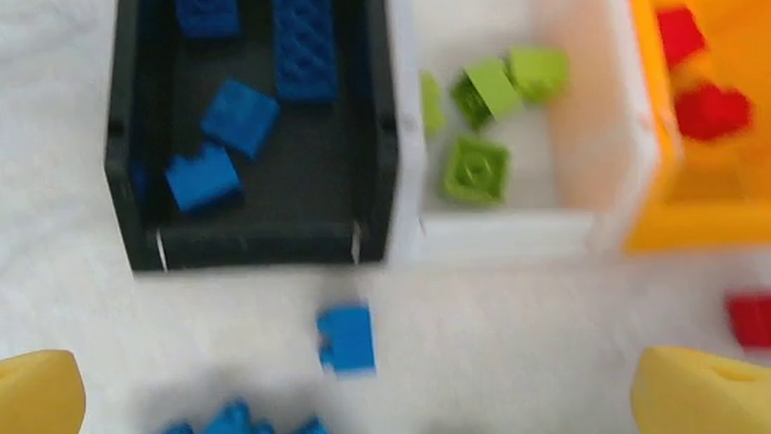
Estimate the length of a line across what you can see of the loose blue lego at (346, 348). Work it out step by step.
Real span ≈ 3.1 cm
Endpoints: (342, 305), (349, 373)
Span in pixels = √((349 - 342)² + (373 - 305)²) = 68 px
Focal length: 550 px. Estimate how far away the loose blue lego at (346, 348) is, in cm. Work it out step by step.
Depth = focal length · real span / span in pixels = 550 · 3.1 / 68 = 25.1 cm
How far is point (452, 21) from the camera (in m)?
0.340
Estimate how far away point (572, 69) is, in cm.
30.4
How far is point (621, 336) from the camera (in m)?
0.306
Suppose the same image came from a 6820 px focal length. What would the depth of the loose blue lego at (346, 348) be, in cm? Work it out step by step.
Depth = focal length · real span / span in pixels = 6820 · 3.1 / 68 = 310.9 cm
